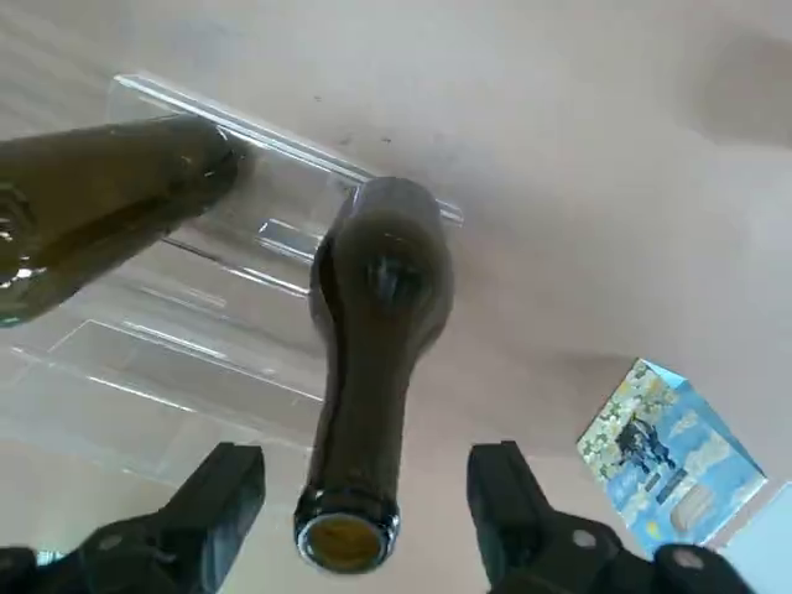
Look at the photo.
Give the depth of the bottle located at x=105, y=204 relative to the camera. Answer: 22.3 centimeters.
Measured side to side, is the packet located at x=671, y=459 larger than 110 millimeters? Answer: Yes.
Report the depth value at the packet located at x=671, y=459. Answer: 40.2 centimeters.
